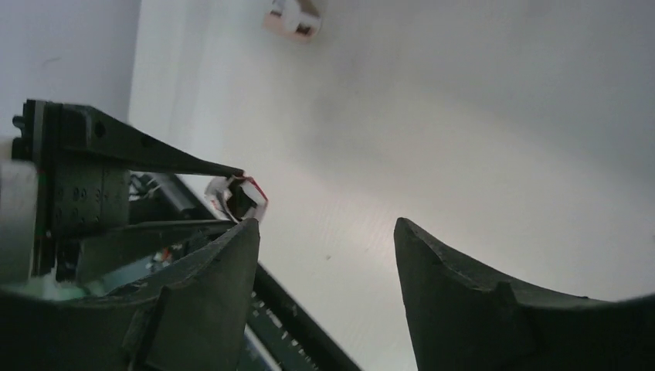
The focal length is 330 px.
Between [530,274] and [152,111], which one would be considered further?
[152,111]

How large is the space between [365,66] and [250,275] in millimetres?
206

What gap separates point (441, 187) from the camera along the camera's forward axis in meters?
0.235

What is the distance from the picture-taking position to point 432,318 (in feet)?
0.319

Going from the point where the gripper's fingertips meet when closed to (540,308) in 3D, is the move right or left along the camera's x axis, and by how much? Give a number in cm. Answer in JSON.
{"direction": "right", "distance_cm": 3.3}

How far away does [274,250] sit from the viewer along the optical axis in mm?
368

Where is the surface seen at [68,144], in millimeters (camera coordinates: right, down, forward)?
(-117, -19, 147)

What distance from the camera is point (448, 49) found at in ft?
0.746

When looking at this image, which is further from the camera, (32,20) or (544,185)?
(32,20)

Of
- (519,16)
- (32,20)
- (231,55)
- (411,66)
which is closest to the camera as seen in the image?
(519,16)

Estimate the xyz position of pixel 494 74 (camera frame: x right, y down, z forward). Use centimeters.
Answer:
(10.4, -7.0, 20.8)

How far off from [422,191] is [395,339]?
0.407ft

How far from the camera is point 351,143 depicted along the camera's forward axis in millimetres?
289

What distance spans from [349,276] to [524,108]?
19.0 cm

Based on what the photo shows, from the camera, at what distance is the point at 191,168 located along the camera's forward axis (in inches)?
8.32

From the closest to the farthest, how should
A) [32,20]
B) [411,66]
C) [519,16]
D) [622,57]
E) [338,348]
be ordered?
[622,57] < [519,16] < [411,66] < [338,348] < [32,20]

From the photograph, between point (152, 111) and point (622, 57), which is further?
point (152, 111)

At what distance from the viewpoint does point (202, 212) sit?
1.569 ft

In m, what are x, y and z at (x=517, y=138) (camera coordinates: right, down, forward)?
(0.114, -0.029, 0.201)

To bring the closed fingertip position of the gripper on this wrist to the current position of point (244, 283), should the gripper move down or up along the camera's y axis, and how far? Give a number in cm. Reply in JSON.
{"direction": "down", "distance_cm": 1.8}

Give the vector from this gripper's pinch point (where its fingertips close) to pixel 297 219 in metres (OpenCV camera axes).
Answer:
(-0.032, 0.017, 0.191)

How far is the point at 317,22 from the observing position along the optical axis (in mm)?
303

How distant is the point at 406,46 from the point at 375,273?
0.182 metres

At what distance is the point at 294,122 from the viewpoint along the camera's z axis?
33.8 cm

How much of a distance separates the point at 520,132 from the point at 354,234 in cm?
15.2

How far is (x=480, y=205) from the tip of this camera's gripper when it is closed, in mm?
122

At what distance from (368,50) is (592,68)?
15.4cm
